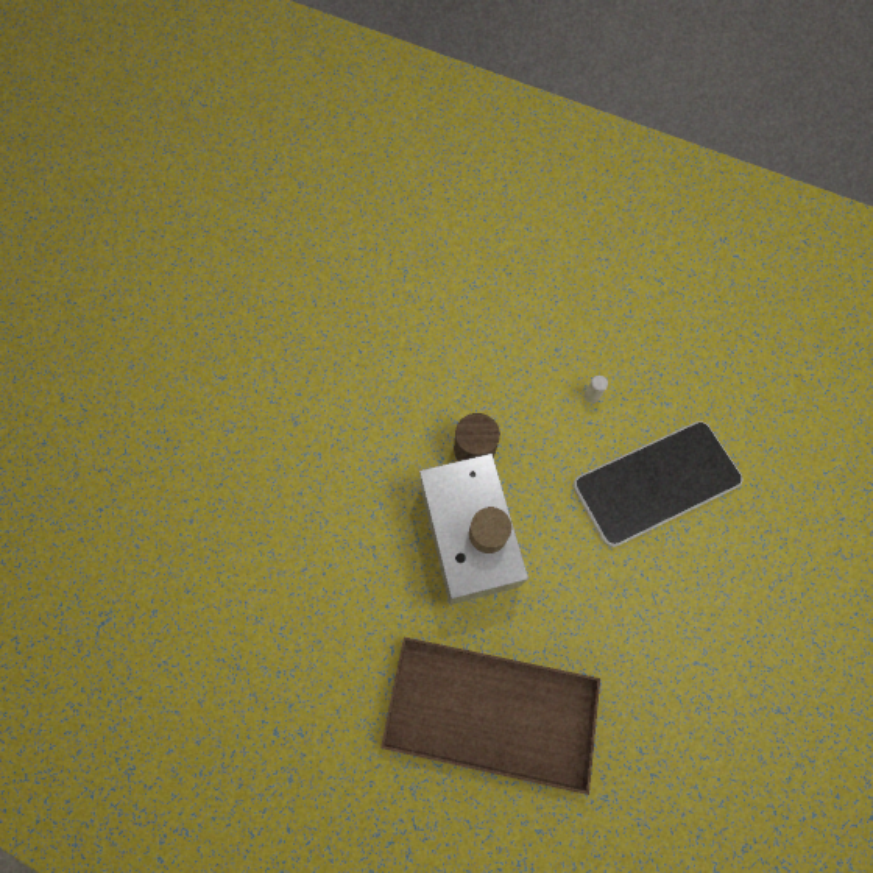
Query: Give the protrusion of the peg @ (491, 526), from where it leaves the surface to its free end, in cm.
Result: 3.0
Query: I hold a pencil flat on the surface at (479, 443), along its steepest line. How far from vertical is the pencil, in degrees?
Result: 90
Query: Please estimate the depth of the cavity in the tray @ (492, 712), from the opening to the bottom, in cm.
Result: 1.5
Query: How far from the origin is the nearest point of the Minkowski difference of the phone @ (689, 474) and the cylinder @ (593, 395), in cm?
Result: 6.3
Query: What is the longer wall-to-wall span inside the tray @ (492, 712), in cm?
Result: 17.0
